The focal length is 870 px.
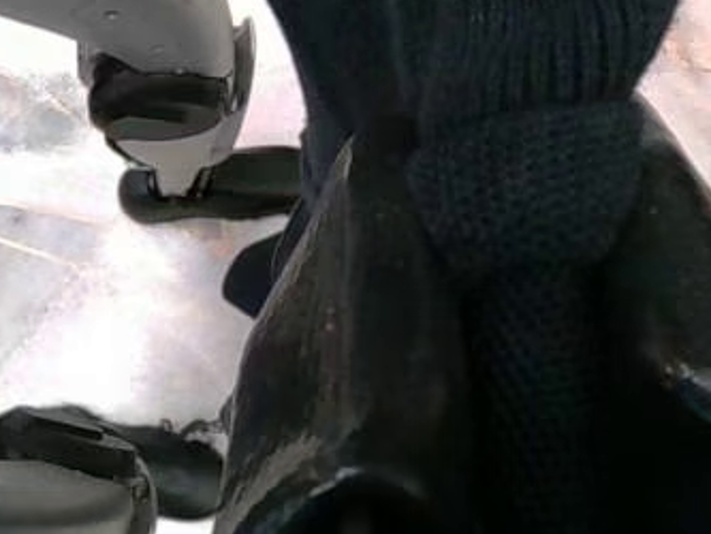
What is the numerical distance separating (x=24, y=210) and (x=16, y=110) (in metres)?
0.107

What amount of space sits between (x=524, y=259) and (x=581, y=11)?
0.019m

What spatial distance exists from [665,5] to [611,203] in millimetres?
15

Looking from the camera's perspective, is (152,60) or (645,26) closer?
(645,26)

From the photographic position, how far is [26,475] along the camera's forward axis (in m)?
0.418

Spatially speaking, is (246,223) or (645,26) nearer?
(645,26)

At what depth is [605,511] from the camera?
2.48 inches

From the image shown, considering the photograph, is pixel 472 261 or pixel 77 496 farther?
pixel 77 496

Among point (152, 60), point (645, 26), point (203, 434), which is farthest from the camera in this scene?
point (203, 434)

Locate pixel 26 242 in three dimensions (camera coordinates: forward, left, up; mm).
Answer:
(849, 314, 25)

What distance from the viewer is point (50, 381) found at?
0.818 metres

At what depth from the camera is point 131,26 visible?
38.9cm

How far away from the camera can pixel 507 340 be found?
2.47 inches

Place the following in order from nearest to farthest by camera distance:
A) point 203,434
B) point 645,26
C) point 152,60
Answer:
point 645,26 → point 152,60 → point 203,434

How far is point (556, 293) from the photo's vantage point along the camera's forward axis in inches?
2.46

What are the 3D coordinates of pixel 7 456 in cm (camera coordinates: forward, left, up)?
(45.7, 17.4, -9.3)

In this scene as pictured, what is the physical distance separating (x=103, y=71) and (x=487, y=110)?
0.419 meters

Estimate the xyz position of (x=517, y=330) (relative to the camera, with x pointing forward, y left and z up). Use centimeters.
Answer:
(6.3, -1.2, -0.4)

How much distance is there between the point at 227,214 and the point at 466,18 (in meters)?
0.766

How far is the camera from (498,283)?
0.207 feet

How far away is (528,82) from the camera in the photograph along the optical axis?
62 millimetres

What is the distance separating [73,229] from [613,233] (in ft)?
2.749

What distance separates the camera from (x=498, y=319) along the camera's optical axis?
6.3cm
